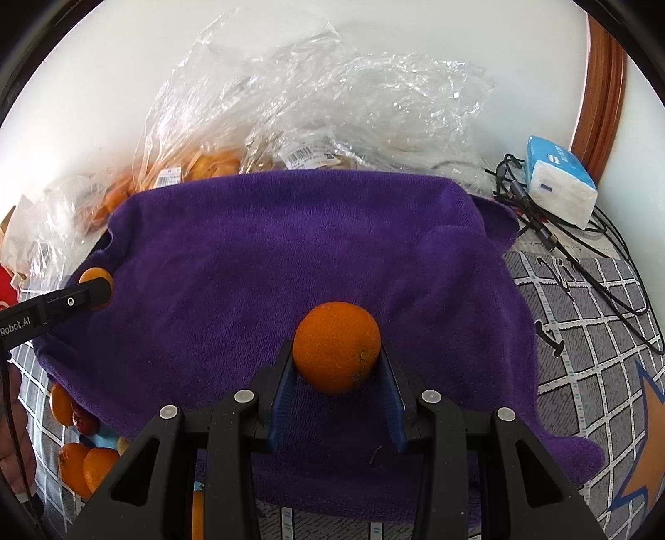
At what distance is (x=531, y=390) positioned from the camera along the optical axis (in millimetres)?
93

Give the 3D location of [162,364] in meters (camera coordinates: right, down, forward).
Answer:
(-0.111, 0.052, 0.130)

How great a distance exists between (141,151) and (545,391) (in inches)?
19.37

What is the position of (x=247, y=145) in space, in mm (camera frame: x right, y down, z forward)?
(-104, -159, 254)

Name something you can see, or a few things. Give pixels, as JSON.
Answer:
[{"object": "blue tissue pack", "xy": [559, 187]}]

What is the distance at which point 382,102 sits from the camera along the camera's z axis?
0.709ft

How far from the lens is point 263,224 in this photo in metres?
0.202

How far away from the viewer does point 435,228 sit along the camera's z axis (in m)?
0.163

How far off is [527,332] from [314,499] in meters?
0.138

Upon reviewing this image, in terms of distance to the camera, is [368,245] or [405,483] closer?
[405,483]

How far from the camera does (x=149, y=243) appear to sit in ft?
0.662

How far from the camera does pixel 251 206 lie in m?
0.206

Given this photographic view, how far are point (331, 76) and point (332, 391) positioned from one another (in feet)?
0.943

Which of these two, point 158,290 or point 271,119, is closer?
point 158,290

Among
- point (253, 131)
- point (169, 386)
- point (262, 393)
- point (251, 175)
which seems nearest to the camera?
point (262, 393)

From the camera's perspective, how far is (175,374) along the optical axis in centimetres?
12.6

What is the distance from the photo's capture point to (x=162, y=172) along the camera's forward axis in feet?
0.808

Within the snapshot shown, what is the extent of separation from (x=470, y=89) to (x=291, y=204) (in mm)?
232
